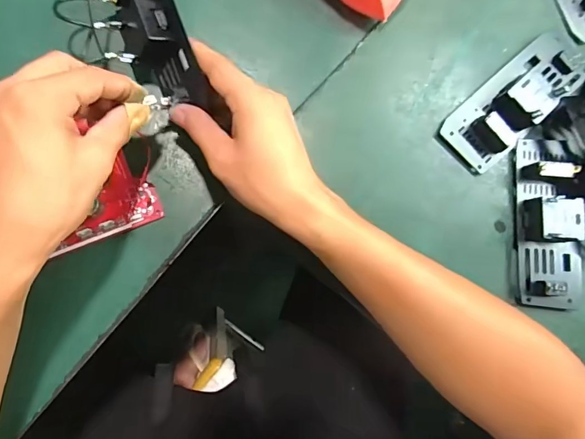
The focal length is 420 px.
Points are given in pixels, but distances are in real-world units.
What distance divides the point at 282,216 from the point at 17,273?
0.513 feet

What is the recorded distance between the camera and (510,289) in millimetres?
367

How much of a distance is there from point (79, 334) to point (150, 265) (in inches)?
2.90

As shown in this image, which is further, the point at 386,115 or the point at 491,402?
the point at 386,115

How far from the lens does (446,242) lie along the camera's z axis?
371mm

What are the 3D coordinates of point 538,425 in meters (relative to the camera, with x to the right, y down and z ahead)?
(0.157, 0.132, 0.281)

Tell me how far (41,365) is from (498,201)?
39.0cm

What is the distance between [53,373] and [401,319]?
0.260 meters

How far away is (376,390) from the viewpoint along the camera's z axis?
496 millimetres

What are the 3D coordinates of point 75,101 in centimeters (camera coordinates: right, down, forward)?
(-11.9, -6.5, 22.6)

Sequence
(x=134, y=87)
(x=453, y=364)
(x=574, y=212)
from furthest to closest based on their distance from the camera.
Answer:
(x=574, y=212), (x=453, y=364), (x=134, y=87)

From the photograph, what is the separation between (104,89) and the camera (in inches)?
9.81

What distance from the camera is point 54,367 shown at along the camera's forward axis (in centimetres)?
31.0

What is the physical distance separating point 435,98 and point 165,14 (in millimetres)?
231

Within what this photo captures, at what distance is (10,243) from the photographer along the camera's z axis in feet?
0.691

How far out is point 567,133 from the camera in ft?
1.264

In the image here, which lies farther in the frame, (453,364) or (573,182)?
(573,182)

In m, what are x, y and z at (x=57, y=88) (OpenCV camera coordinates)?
(-0.124, -0.069, 0.217)

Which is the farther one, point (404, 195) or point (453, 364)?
point (404, 195)

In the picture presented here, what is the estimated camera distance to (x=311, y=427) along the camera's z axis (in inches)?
17.64

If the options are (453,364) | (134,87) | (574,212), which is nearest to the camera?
(134,87)

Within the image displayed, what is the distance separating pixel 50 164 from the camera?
8.36 inches

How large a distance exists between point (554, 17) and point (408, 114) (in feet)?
0.544
